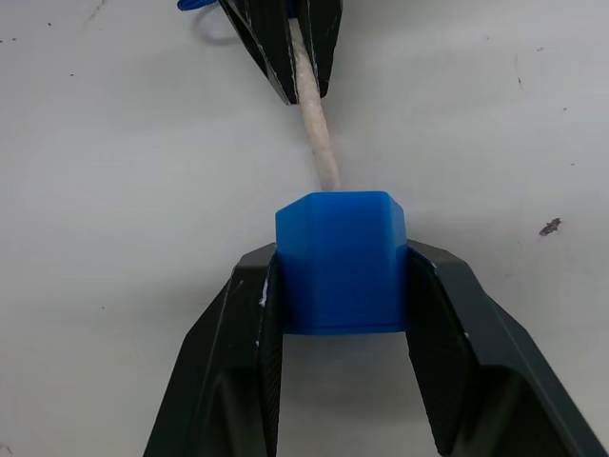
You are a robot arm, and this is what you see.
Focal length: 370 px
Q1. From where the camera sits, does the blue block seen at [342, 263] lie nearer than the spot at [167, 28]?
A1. Yes.

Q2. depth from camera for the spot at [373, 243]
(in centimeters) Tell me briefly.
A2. The distance from the camera to the spot at [373, 243] is 7.7 centimeters.

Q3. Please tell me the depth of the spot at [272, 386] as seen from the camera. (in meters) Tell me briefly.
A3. Seen from the camera, the spot at [272, 386] lies at a depth of 0.070 meters.

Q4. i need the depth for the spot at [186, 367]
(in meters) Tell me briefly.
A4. The z-distance from the camera to the spot at [186, 367] is 0.060 meters.

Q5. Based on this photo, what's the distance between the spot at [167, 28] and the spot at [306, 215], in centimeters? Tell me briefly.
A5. A string stretched from the spot at [167, 28] to the spot at [306, 215] would measure 8.8 centimeters.

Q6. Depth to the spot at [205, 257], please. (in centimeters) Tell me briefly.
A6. In camera coordinates, the spot at [205, 257] has a depth of 10.5 centimeters.

